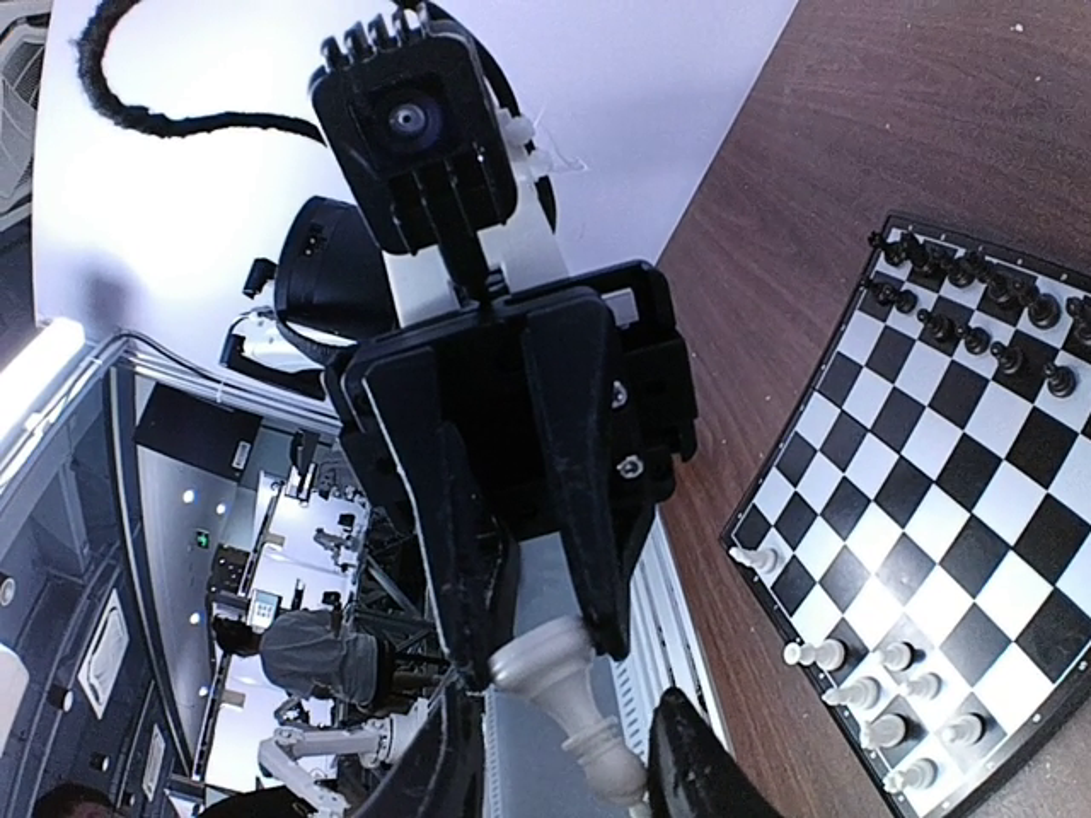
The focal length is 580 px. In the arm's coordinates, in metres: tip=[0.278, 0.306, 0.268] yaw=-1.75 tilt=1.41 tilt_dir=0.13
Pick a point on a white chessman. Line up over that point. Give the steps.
White chessman: at (827, 655)
Going straight down, the gripper lands at: (563, 714)
Offset right in the picture ≈ -0.109 m (measured in the arm's xy plane; from this camera angle, the point appears right of the landing spot)
Offset up in the picture ≈ 0.079 m
Picture right, in the arm's axes = (cos(yaw), sin(yaw)) = (cos(-1.75), sin(-1.75)) = (-0.178, -0.984)
Picture up, in the arm's axes = (-sin(yaw), cos(yaw)) = (0.984, -0.178)
Move = offset right * picture right + offset up * picture up = -0.109 * (-0.178, -0.984) + 0.079 * (0.984, -0.178) = (0.097, 0.093) m
Target = tip + move = (0.278, 0.306) + (0.097, 0.093) = (0.375, 0.399) m
Length of the move = sqrt(0.097^2 + 0.093^2) = 0.134 m
Lined up to begin with (within 0.02 m)? 0.134 >= 0.02, so no
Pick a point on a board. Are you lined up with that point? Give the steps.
Board: at (917, 501)
Going straight down, the gripper lands at: (563, 714)
Offset right in the picture ≈ -0.022 m (measured in the arm's xy plane; from this camera angle, the point appears right of the landing spot)
Offset up in the picture ≈ 0.132 m
Picture right, in the arm's axes = (cos(yaw), sin(yaw)) = (cos(-1.75), sin(-1.75)) = (-0.178, -0.984)
Picture up, in the arm's axes = (-sin(yaw), cos(yaw)) = (0.984, -0.178)
Move = offset right * picture right + offset up * picture up = -0.022 * (-0.178, -0.984) + 0.132 * (0.984, -0.178) = (0.134, -0.002) m
Target = tip + move = (0.278, 0.306) + (0.134, -0.002) = (0.412, 0.304) m
Length of the move = sqrt(0.134^2 + (-0.002)^2) = 0.134 m
Lined up (within 0.02 m)? 0.134 >= 0.02, so no
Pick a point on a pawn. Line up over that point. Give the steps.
Pawn: at (964, 731)
Going straight down, the gripper lands at: (563, 714)
Offset right in the picture ≈ -0.041 m (measured in the arm's xy plane; from this camera angle, the point appears right of the landing spot)
Offset up in the picture ≈ 0.005 m (measured in the arm's xy plane; from this camera angle, the point appears below the landing spot)
Picture right, in the arm's axes = (cos(yaw), sin(yaw)) = (cos(-1.75), sin(-1.75)) = (-0.178, -0.984)
Picture up, in the arm's axes = (-sin(yaw), cos(yaw)) = (0.984, -0.178)
Move = offset right * picture right + offset up * picture up = -0.041 * (-0.178, -0.984) + 0.005 * (0.984, -0.178) = (0.012, 0.039) m
Target = tip + move = (0.278, 0.306) + (0.012, 0.039) = (0.290, 0.345) m
Length of the move = sqrt(0.012^2 + 0.039^2) = 0.041 m
Lined up to begin with (within 0.02 m)? 0.041 >= 0.02, so no
